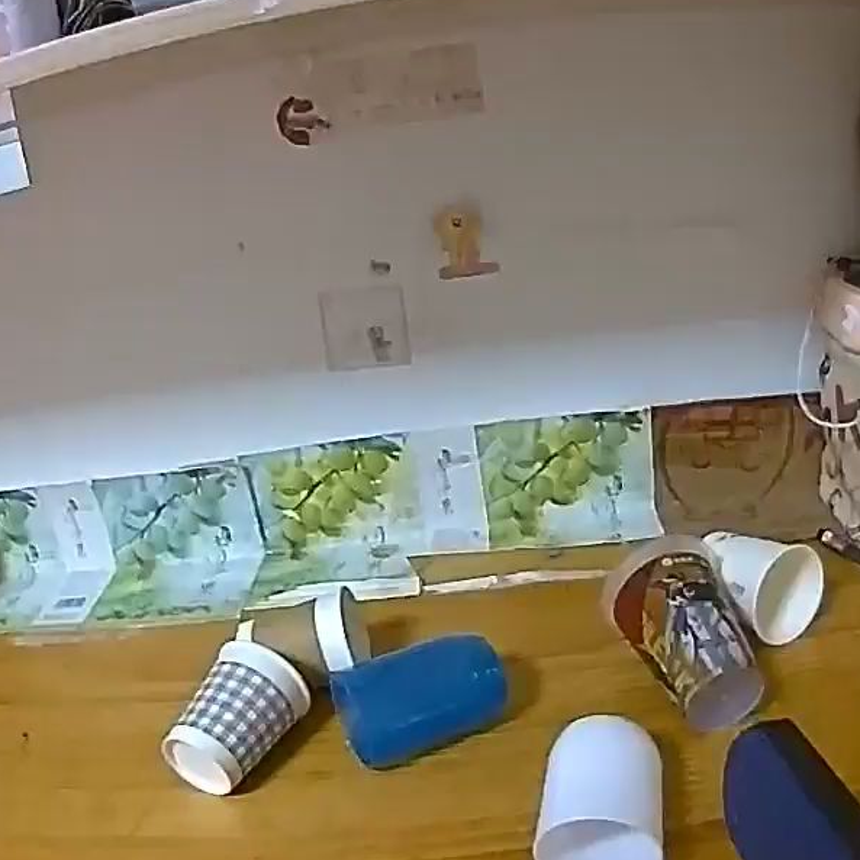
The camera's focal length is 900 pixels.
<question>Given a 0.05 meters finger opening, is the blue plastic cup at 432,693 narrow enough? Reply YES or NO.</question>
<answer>NO</answer>
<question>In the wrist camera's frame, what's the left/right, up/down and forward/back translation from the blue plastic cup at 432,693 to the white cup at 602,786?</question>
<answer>right: 0.078 meters / down: 0.023 meters / back: 0.115 meters</answer>
